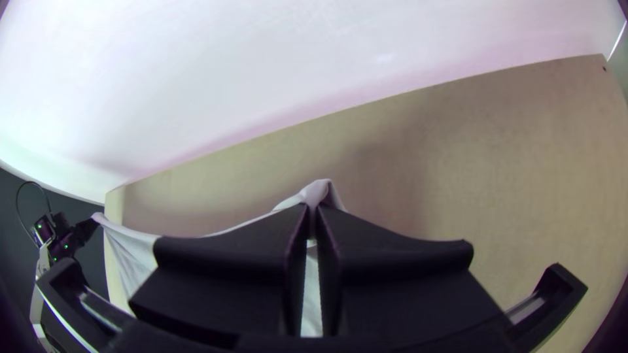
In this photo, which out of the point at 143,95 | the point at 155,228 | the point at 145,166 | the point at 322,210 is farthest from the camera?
the point at 145,166

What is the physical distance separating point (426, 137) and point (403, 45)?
7.1 centimetres

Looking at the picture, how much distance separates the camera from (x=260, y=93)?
0.191 metres

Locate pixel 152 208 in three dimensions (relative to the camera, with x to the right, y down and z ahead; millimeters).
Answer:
(-268, 100, 296)

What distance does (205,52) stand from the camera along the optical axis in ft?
0.468

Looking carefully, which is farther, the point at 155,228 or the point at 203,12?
the point at 155,228

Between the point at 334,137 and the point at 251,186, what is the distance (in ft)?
0.296

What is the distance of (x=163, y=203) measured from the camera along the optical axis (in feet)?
0.914

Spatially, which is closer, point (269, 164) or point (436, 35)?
point (436, 35)

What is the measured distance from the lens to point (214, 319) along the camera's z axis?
1.06 inches

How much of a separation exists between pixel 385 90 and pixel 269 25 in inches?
4.01

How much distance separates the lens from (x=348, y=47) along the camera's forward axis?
0.151 meters

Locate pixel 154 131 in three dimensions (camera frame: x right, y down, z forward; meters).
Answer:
(-0.195, -0.022, 0.226)

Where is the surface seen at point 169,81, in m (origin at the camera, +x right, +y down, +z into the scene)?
(-0.126, -0.060, 0.162)

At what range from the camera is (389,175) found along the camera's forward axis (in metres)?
0.149

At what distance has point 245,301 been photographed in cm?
3.3

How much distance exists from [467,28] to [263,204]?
226 millimetres

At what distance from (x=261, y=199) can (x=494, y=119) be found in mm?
201

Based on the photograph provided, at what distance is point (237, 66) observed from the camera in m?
0.161

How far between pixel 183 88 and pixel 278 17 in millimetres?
109

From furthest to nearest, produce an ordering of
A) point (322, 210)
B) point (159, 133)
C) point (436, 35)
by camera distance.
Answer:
point (159, 133)
point (436, 35)
point (322, 210)

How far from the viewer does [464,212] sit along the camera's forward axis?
0.383 feet

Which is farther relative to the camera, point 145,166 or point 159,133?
point 145,166
